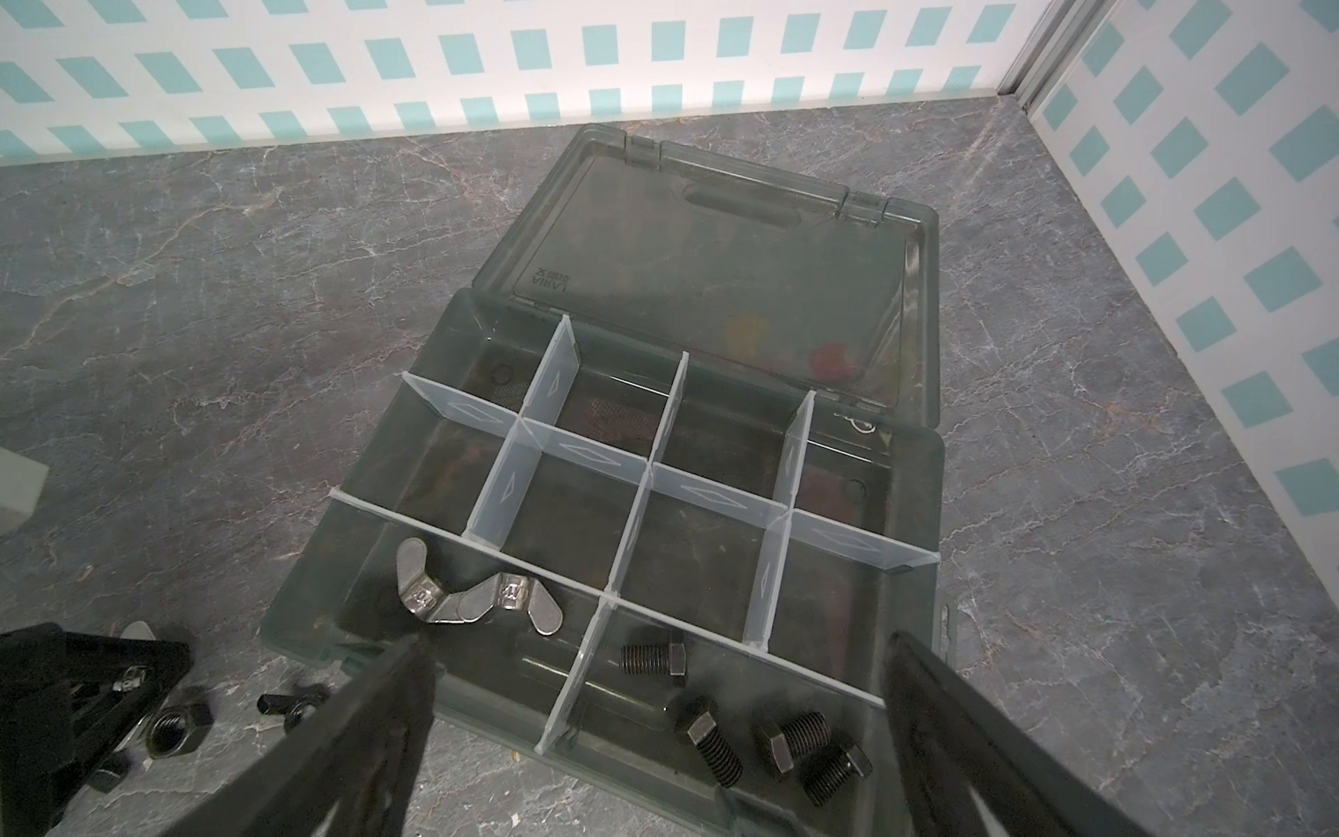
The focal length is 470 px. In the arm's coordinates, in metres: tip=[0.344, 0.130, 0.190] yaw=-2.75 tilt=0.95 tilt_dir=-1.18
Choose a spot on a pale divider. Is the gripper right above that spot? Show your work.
Pale divider: pixel (578, 675)
Spot straight below the gripper: (661, 673)
Offset right in the picture ≈ -0.038 m
Offset up in the picture ≈ -0.001 m
Picture right, in the arm's axes = (cos(yaw), sin(yaw)) = (cos(-2.75), sin(-2.75)) = (-0.924, -0.382)
Picture up, in the arm's axes = (-sin(yaw), cos(yaw)) = (0.382, -0.924)
Move = offset right × picture right + offset up × picture up = -0.038 × (-0.924, -0.382) + (-0.001) × (0.382, -0.924) = (0.035, 0.015) m
New position = tip + move = (0.344, 0.130) + (0.035, 0.015) = (0.379, 0.145) m
Length of the move = √(0.035² + 0.015²) = 0.038 m
Lined up (within 0.02 m)? 0.038 ≥ 0.02, so no
